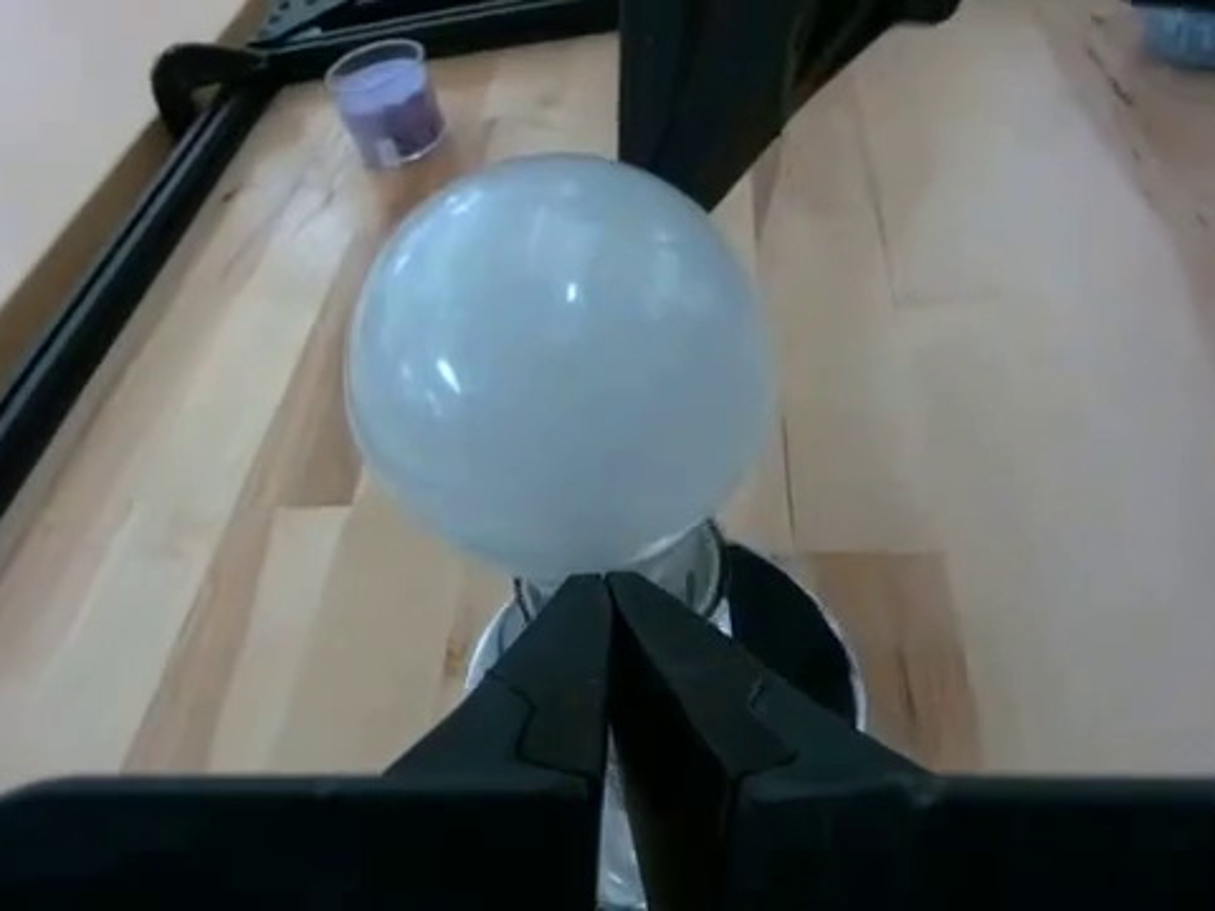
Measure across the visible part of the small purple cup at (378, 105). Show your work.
Physical size ≈ 4.6 cm
Edges: (343, 118), (432, 88)
Size in pixels = √((432 − 343)² + (118 − 88)²) = 94 px
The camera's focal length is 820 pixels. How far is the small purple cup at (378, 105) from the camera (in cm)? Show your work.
Distance from the camera = focal length × physical size / size in pixels = 820 × 4.6 / 94 = 40.1 cm
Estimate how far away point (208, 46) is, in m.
0.48
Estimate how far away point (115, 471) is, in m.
0.32
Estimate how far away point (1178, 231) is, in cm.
27.7
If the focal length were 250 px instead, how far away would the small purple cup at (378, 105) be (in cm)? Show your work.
Distance from the camera = focal length × physical size / size in pixels = 250 × 4.6 / 94 = 12.2 cm
